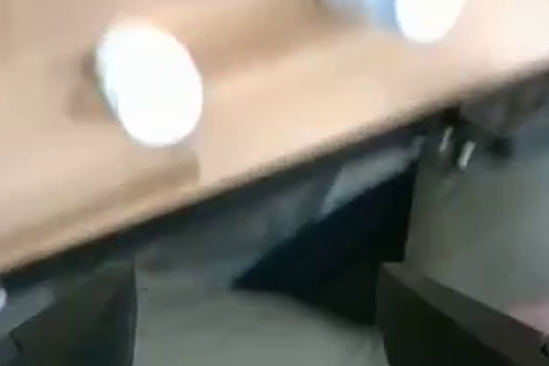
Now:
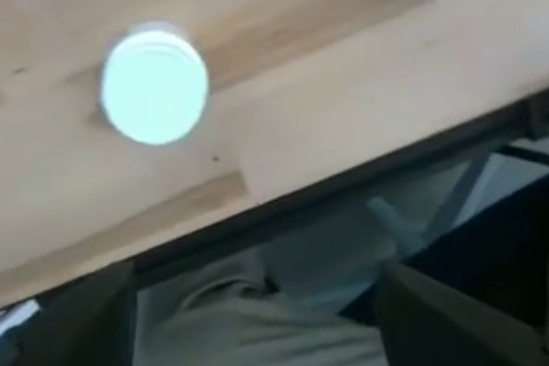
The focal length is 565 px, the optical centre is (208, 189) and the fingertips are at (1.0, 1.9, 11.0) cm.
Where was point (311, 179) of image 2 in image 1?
[255, 169]
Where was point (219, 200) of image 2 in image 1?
[174, 184]
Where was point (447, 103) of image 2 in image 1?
[366, 113]
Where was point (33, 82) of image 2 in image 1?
[15, 69]
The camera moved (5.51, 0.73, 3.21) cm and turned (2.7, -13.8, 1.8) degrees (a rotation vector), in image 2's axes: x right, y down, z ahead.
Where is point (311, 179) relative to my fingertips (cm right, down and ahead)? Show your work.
Match in image 1: (255, 169)
Lens distortion: small
Corrected for the turn = (255, 169) rotated by (-2.7, 13.8, -1.8) degrees = (397, 192)
Shift in x = 397 - 311 = 86 px
Pixels from centre = 397 - 208 = 189 px
Depth = (focal length * move right - pixels from centre * move ahead) / shift = (565 * 5.51 - 189 * 3.21) / 86 = (3113.15 - 606.69) / 86 = 2506.46 / 86 = 29.1 cm
Right of the camera = (x - centre x) * depth / focal length = (311 - 208) * 29.1 / 565 = 5.3 cm
Down from the camera = (y - centre y) * depth / focal length = (179 - 189) * 29.1 / 565 = -0.5 cm
From the fingertips = (right, down, depth) - fingertips = (5.3, -0.5, 29.1) - (1.0, 1.9, 11.0) = (4.3, -2.4, 18.1) cm
Would the fingertips close on that exact spot? no
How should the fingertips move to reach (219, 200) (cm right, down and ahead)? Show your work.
Match in image 1: (174, 184)
Lens distortion: small
Corrected for the turn = (174, 184) rotated by (-2.7, 13.8, -1.8) degrees = (312, 210)
Shift in x = 312 - 219 = 93 px
Pixels from centre = 312 - 208 = 104 px
Depth = (focal length * move right - pixels from centre * move ahead) / shift = (565 * 5.51 - 104 * 3.21) / 93 = (3113.15 - 333.84) / 93 = 2779.31 / 93 = 29.9 cm
Right of the camera = (x - centre x) * depth / focal length = (219 - 208) * 29.9 / 565 = 0.6 cm
Down from the camera = (y - centre y) * depth / focal length = (200 - 189) * 29.9 / 565 = 0.6 cm
From the fingertips = (right, down, depth) - fingertips = (0.6, 0.6, 29.9) - (1.0, 1.9, 11.0) = (-0.4, -1.3, 18.9) cm
Would the fingertips close on that exact spot? no
